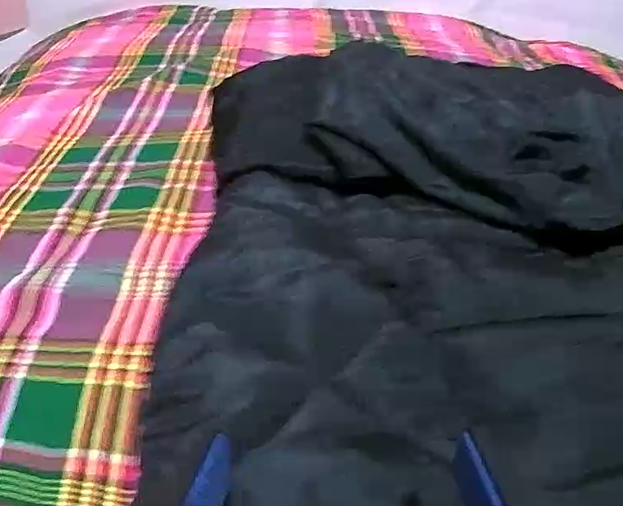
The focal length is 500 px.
Q: Which of the spot at 541,112 and the spot at 105,6 is at the greater distance from the camera?
A: Farther: the spot at 105,6
Q: What's the z-distance of the spot at 7,411 from the camera, in cm?
A: 19.4 cm or so.
Q: depth from camera for the spot at 494,4
Report lengths in cm.
A: Roughly 83.9 cm from the viewpoint.
Q: Need depth of the spot at 476,327 from the camera. Report lengths in cm.
A: Roughly 21.2 cm.
